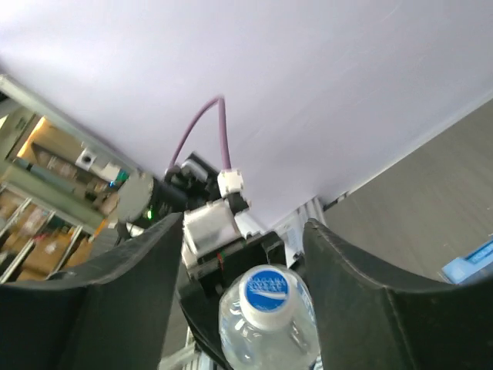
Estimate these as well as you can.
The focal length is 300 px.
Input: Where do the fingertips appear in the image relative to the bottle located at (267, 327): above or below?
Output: The fingertips appear above the bottle located at (267, 327) in the image.
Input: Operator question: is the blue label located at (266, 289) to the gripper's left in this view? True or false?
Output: false
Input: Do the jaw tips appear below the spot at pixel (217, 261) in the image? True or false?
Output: False.
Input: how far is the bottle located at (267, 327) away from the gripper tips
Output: 66mm, roughly.
